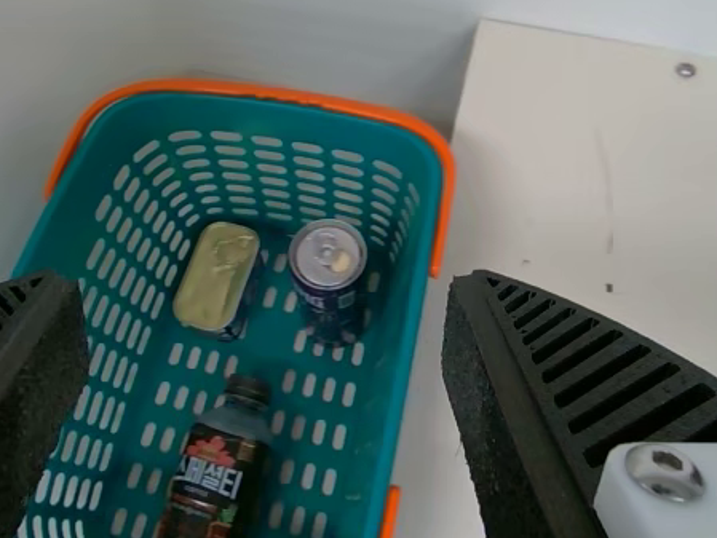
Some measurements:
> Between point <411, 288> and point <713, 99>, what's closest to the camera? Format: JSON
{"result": "point <411, 288>"}
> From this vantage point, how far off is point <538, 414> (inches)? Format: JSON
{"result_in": 3.4}
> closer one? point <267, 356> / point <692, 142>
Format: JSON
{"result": "point <692, 142>"}
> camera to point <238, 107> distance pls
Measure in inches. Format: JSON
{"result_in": 18.7}
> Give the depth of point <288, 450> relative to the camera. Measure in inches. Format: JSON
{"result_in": 21.3}
